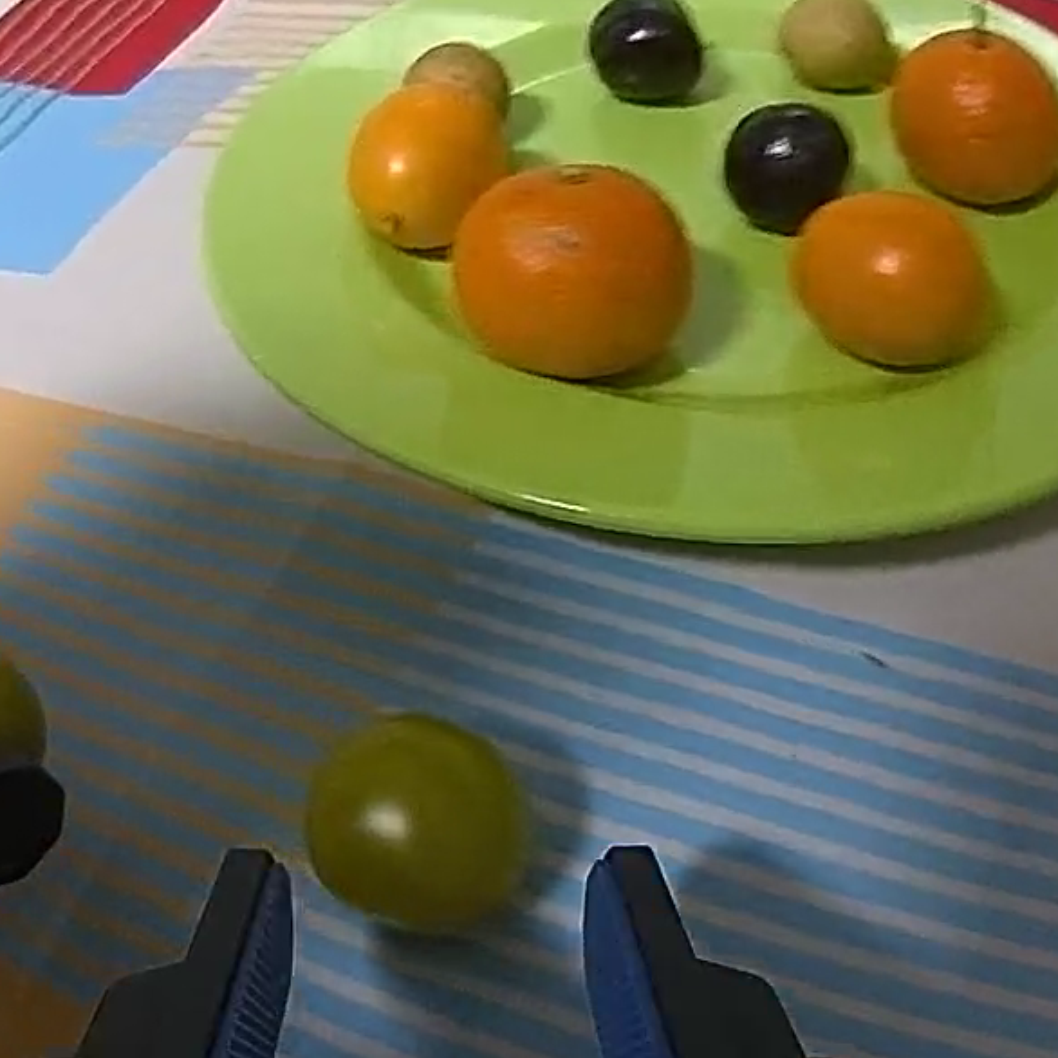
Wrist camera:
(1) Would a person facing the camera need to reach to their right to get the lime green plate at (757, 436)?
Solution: no
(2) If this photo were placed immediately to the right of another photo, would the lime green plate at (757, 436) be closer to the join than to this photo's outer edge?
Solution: no
